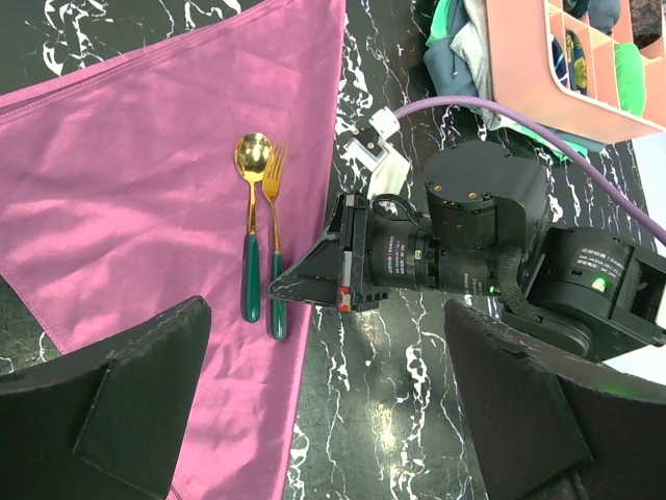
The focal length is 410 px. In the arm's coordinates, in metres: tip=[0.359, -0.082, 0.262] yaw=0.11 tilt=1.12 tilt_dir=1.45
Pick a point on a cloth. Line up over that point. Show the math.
Cloth: at (123, 193)
Where the gripper would land: (210, 323)
Gap right in the picture ~ -0.083 m
Gap up in the picture ~ 0.110 m
Picture right, in the arm's axes = (cos(yaw), sin(yaw)) = (cos(0.11), sin(0.11)) = (0.994, 0.110)
Picture up, in the arm's axes = (-sin(yaw), cos(yaw)) = (-0.110, 0.994)
Move = gap right * picture right + gap up * picture up = -0.083 * (0.994, 0.110) + 0.110 * (-0.110, 0.994) = (-0.095, 0.100) m
Goal = tip + move = (0.359, -0.082) + (-0.095, 0.100) = (0.264, 0.018) m
Distance to move = sqrt((-0.095)**2 + 0.100**2) = 0.138 m
Lined up before the move (within 0.02 m)? 0.138 >= 0.02, so no
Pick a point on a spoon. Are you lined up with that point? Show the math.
Spoon: at (253, 148)
Where the gripper would land: (210, 323)
Gap right in the picture ~ 0.025 m
Gap up in the picture ~ 0.170 m
Picture right, in the arm's axes = (cos(yaw), sin(yaw)) = (cos(0.11), sin(0.11)) = (0.994, 0.110)
Picture up, in the arm's axes = (-sin(yaw), cos(yaw)) = (-0.110, 0.994)
Move = gap right * picture right + gap up * picture up = 0.025 * (0.994, 0.110) + 0.170 * (-0.110, 0.994) = (0.006, 0.172) m
Goal = tip + move = (0.359, -0.082) + (0.006, 0.172) = (0.365, 0.090) m
Distance to move = sqrt(0.006**2 + 0.172**2) = 0.172 m
Lined up (within 0.02 m)? 0.172 >= 0.02, so no
